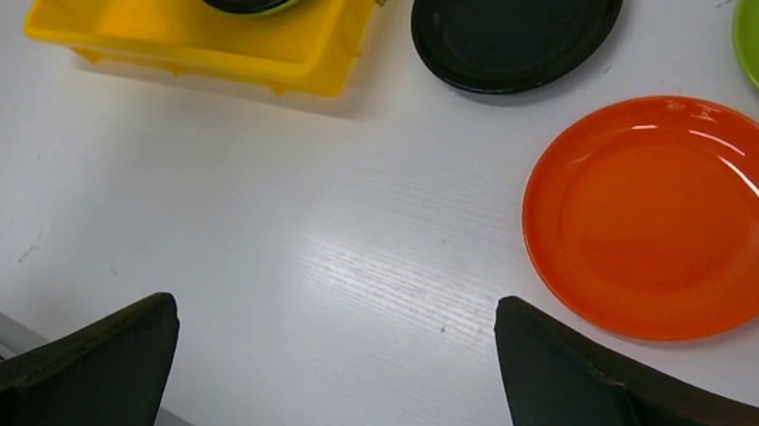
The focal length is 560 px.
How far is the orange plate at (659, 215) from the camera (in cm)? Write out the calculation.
Physical size ≈ 15.0 cm
Opposite edges: (659, 96), (659, 338)
Size in the image = 338 - 96 = 242 px
Depth = focal length * physical size / size in the image = 560 * 15.0 / 242 = 34.7 cm
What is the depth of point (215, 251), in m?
0.466
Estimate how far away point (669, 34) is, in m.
0.367
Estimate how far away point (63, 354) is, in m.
0.099
